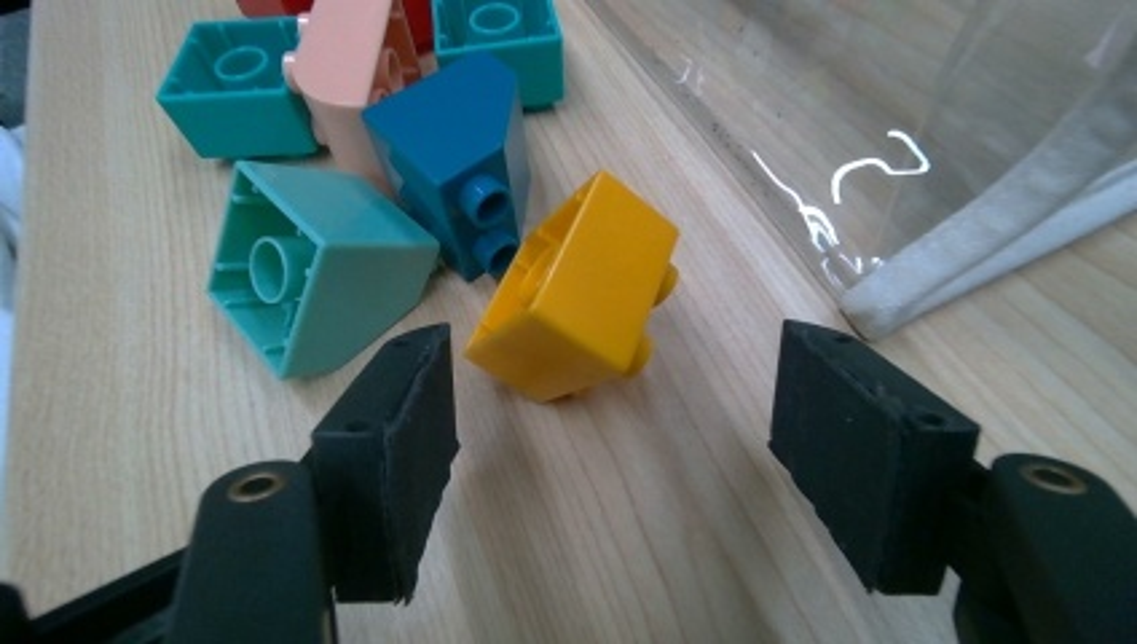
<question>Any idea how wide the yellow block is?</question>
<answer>approx. 26 millimeters</answer>
